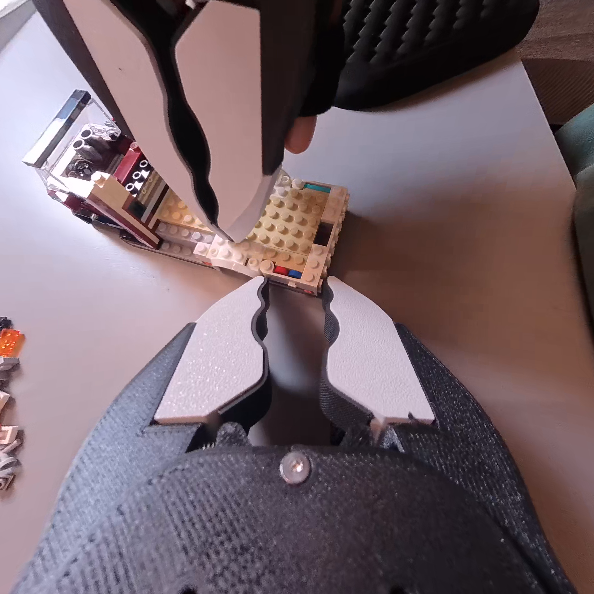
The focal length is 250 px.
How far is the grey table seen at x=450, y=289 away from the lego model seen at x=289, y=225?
0.10 m.
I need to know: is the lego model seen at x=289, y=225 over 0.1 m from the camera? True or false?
True.
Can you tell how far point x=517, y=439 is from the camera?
0.12 m.
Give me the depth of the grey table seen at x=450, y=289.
0.14 m.
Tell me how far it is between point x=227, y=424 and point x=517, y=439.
0.14 m.
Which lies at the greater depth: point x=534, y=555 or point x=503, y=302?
Point x=503, y=302.
